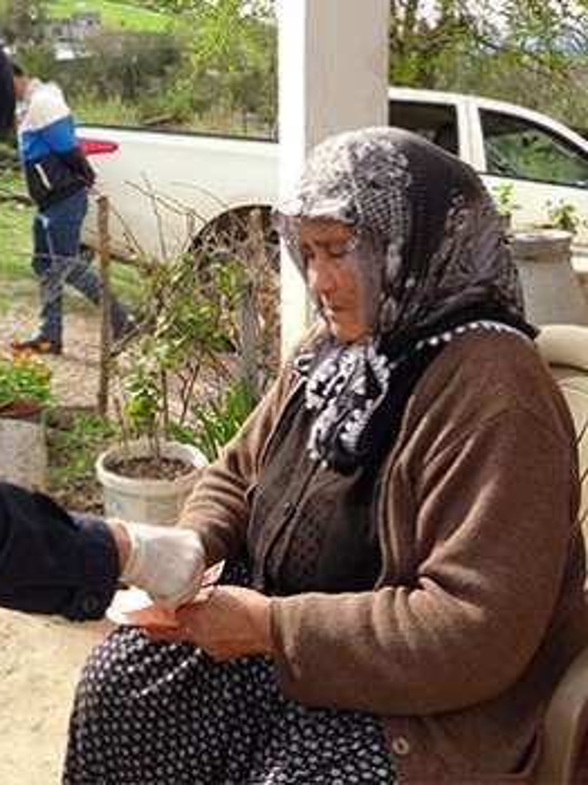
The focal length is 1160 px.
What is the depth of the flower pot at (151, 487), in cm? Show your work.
Endpoints: (94, 464), (206, 464)
Physical size ~ 35.6 cm
Size in the image = 206 - 94 = 112 px
Depth = focal length * physical size / size in the image = 1160 * 35.6 / 112 = 368.7 cm
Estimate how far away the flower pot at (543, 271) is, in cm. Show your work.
Endpoints: (538, 229), (558, 324)
Physical size ~ 30.5 cm
Size in the image = sqrt((558 - 538)**2 + (324 - 229)**2) = 97 px
Depth = focal length * physical size / size in the image = 1160 * 30.5 / 97 = 364.7 cm
